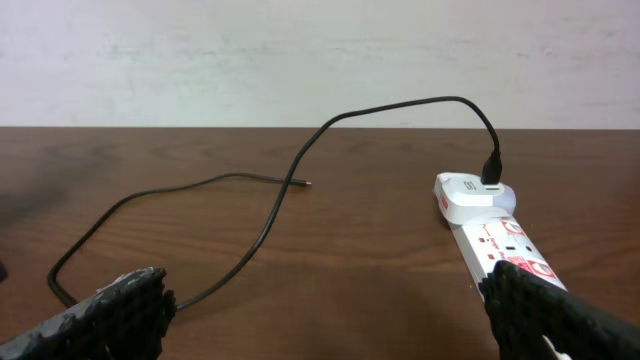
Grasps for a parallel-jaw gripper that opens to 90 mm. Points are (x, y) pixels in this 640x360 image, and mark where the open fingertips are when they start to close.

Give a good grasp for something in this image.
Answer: [[244, 249], [266, 257]]

